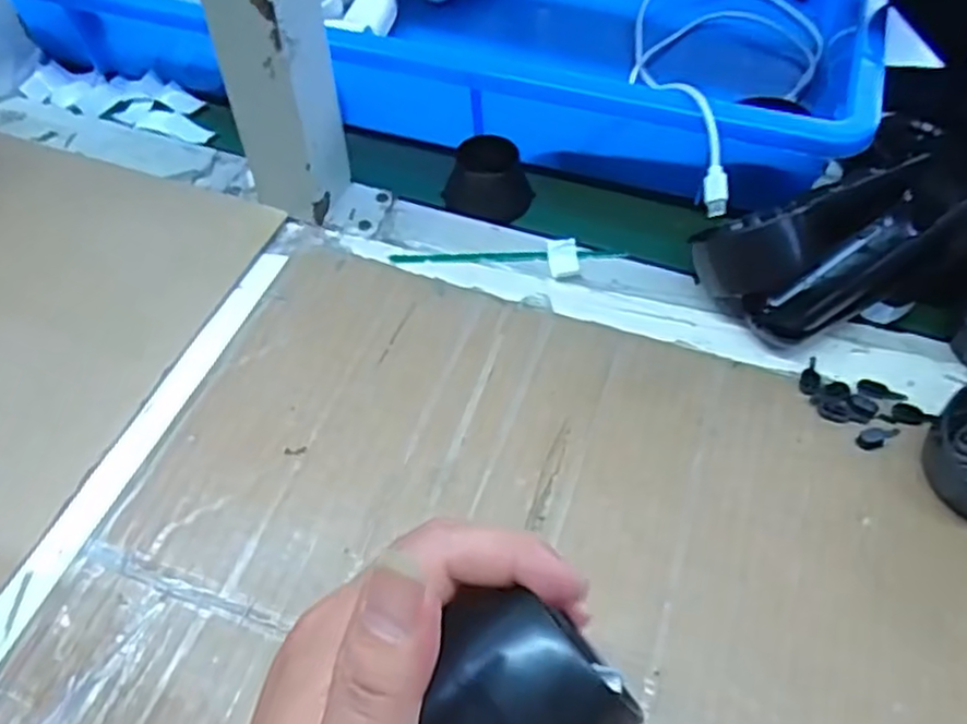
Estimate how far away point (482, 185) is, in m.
0.46
